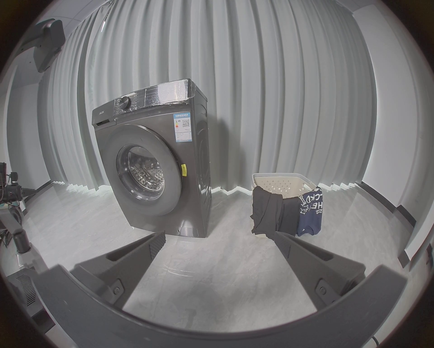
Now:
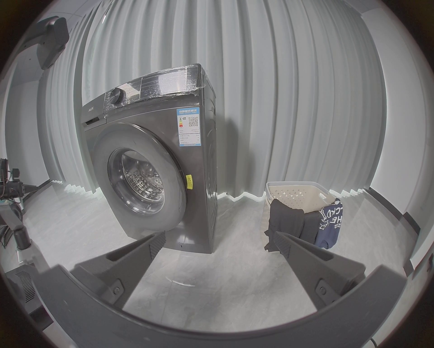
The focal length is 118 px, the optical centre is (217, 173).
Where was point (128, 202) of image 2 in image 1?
[132, 191]
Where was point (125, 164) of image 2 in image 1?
[131, 159]
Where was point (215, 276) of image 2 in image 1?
[208, 257]
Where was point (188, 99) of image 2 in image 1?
[182, 106]
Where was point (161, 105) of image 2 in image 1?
[161, 111]
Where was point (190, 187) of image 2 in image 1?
[185, 174]
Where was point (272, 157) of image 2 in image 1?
[261, 153]
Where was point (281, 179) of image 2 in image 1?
[270, 173]
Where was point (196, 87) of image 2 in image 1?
[187, 97]
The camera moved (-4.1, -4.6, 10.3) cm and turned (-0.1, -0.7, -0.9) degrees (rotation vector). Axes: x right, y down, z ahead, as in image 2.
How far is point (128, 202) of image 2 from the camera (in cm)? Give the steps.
Match in image 1: (132, 191)
Lens distortion: too large to triangulate
Estimated depth ≈ 46.9 cm
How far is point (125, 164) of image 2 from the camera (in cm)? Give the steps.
Match in image 1: (131, 159)
Lens distortion: too large to triangulate
Estimated depth ≈ 44.8 cm
